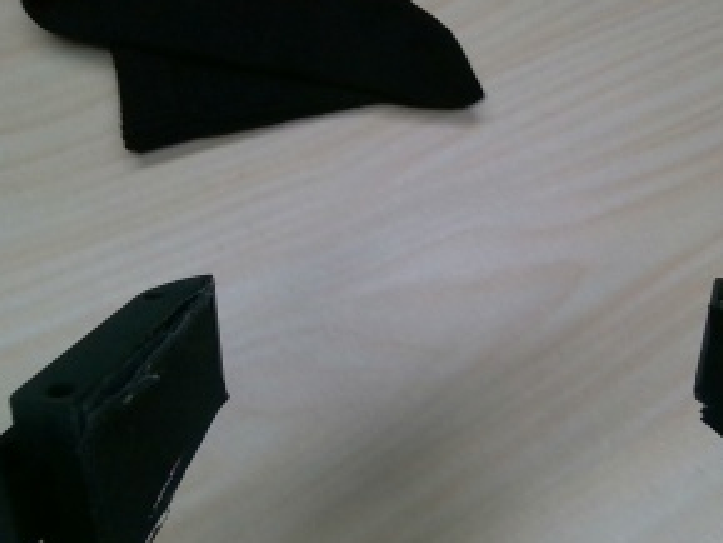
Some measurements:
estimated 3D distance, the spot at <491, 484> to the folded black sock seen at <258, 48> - 167mm
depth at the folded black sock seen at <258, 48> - 201mm
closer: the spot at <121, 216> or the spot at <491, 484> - the spot at <491, 484>
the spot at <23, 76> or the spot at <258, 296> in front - the spot at <258, 296>
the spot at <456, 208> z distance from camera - 180mm
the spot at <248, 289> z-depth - 169mm
